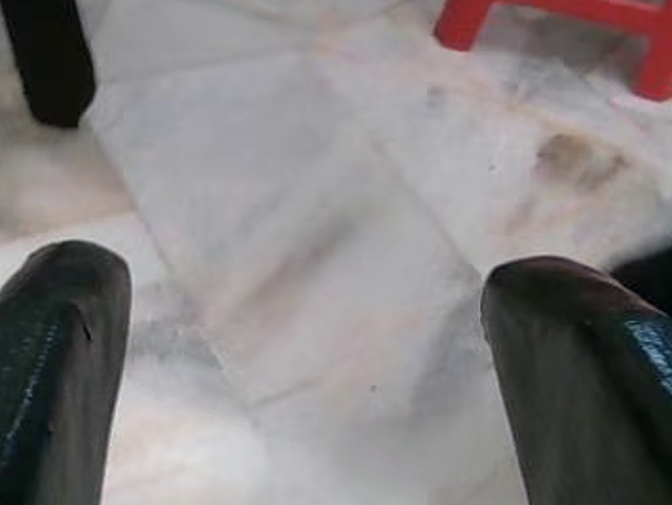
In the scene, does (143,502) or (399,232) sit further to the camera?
(399,232)

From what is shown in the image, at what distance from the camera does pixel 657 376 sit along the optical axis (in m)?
0.07

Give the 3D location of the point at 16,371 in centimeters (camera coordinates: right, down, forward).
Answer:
(-2.7, 1.0, 6.2)

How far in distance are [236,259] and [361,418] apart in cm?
23.3

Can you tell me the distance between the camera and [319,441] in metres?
0.81

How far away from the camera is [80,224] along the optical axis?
0.90m

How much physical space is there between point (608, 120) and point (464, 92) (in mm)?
194

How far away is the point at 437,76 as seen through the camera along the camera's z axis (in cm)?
106.9

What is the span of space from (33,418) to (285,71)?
1021 millimetres

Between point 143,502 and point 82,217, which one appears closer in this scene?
point 143,502

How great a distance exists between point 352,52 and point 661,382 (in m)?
1.05

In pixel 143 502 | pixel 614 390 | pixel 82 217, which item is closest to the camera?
pixel 614 390

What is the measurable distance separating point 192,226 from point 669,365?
866 mm

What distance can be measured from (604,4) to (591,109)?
14.1cm

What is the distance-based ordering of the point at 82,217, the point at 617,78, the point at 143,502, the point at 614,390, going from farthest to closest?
the point at 617,78 → the point at 82,217 → the point at 143,502 → the point at 614,390

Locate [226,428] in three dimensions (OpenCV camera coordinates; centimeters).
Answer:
(-11.6, 18.5, 80.0)

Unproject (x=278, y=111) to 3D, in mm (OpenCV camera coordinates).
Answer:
(-78, -188, 1010)

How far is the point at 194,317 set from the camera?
856 mm

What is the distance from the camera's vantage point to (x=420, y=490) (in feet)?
2.61

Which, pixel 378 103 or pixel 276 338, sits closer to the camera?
pixel 276 338

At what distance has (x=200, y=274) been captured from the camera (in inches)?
34.76

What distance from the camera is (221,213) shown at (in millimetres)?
925

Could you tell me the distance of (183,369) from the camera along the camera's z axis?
0.82 meters
